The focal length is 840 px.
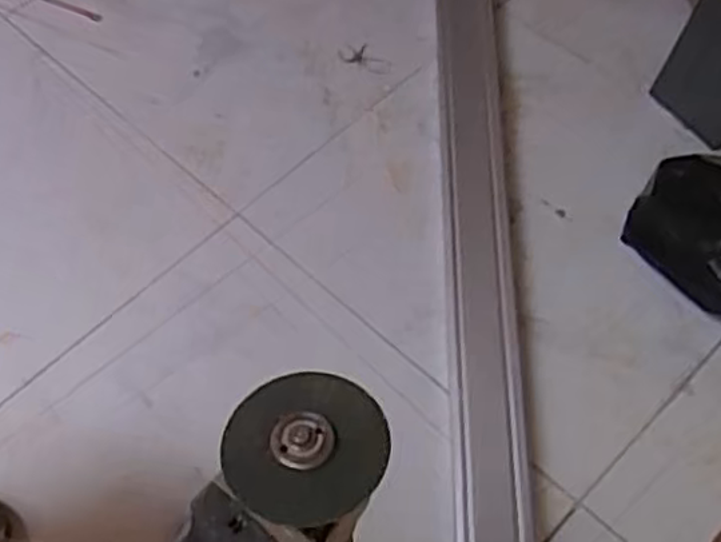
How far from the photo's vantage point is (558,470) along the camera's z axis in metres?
0.863

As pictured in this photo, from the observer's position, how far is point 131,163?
1.038 m

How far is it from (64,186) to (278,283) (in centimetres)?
30.0

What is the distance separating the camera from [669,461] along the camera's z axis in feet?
2.877

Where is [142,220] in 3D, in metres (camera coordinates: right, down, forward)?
(-0.265, -0.061, 0.998)

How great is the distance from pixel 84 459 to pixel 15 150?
0.436 m

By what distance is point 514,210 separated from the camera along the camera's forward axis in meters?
1.030

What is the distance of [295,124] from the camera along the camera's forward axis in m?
1.095

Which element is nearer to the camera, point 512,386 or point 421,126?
point 512,386

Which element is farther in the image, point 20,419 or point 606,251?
point 606,251

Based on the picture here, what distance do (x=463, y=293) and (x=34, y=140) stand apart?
1.895 ft

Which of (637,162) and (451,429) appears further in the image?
(637,162)

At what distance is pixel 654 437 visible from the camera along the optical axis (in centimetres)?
88.6

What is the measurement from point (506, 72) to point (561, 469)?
0.511 meters

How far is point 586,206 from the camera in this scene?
1.016 meters

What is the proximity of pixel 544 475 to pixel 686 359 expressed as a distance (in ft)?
0.662

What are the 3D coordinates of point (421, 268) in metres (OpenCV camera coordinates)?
(0.067, -0.002, 0.986)

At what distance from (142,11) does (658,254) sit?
2.464 ft

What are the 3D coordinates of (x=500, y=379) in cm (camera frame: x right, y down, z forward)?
(14.3, 11.5, 90.7)

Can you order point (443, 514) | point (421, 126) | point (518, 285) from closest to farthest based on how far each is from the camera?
point (443, 514) → point (518, 285) → point (421, 126)

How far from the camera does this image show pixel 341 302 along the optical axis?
97.2 centimetres

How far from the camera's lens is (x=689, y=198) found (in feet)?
3.245

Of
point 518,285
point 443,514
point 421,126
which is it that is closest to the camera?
point 443,514
